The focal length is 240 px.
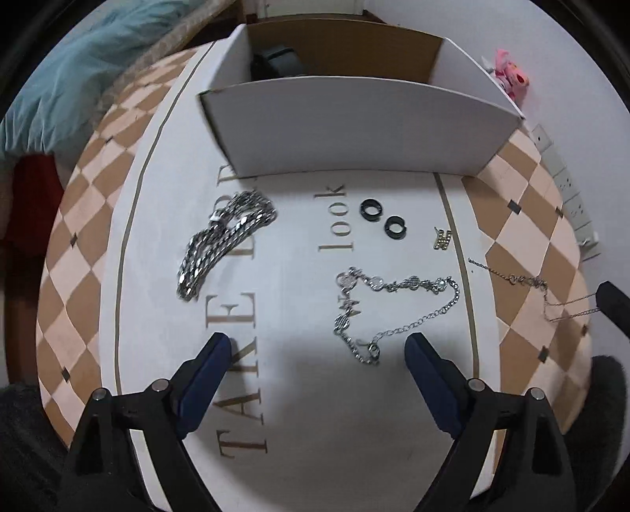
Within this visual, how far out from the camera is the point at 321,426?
0.106 metres

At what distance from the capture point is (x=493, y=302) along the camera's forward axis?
124mm

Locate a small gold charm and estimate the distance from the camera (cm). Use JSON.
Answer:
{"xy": [443, 238], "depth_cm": 13.5}

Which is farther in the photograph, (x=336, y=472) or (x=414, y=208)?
(x=414, y=208)

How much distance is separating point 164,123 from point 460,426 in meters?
0.292

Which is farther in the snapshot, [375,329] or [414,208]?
[414,208]

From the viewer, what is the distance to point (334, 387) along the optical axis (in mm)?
112

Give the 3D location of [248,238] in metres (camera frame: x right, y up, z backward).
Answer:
(-0.039, 0.017, -0.134)

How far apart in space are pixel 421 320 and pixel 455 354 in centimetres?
3.1

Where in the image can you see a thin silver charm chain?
(378, 307)

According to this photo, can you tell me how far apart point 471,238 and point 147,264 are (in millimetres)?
213

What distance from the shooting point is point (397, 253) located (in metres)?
0.133

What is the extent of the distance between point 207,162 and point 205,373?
142 millimetres

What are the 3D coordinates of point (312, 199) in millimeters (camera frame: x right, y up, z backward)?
(-2, 41, -142)

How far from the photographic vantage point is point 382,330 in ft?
0.396

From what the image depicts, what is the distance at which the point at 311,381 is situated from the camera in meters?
0.113

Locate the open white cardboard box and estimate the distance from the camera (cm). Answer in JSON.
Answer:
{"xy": [354, 130], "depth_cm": 11.3}

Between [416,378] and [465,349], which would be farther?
[465,349]

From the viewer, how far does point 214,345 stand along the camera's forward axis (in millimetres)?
98

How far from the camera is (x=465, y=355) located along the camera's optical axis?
0.380 feet

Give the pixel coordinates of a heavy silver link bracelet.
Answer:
(225, 244)
